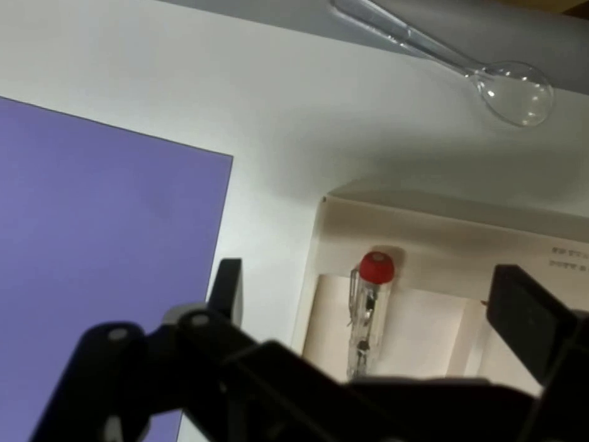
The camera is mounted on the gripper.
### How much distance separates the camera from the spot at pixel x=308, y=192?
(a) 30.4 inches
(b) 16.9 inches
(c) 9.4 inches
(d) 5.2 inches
c

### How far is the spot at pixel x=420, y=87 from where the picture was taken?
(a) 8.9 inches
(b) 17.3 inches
a

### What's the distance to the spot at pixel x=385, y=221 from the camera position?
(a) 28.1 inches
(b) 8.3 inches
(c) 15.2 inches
b

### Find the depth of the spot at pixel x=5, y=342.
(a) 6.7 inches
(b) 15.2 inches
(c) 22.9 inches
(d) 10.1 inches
d

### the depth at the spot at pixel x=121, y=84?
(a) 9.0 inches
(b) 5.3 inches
a

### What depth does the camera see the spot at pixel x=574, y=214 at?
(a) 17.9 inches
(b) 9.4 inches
b

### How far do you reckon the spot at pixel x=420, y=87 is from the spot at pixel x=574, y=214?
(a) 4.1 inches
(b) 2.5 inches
a

